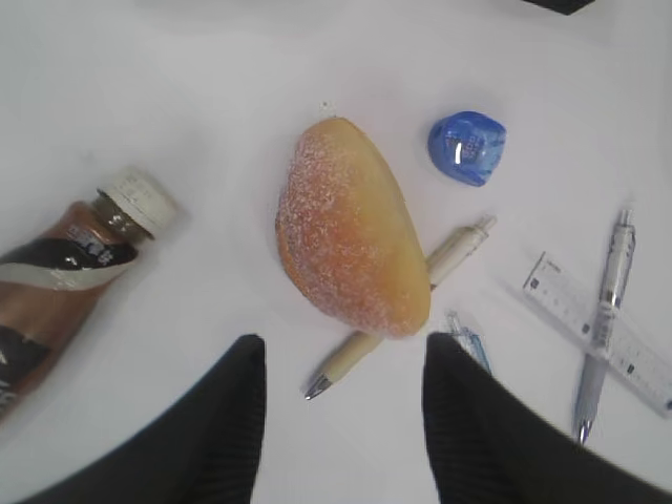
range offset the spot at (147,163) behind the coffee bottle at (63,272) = 4.9 centimeters
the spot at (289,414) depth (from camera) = 27.9 centimeters
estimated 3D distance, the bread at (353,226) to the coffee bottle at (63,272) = 11.9 centimeters
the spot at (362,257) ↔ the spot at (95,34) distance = 16.8 centimeters
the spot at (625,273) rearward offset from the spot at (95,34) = 6.7 centimeters
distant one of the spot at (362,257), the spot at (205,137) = the spot at (205,137)
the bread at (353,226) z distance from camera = 22.0 centimeters
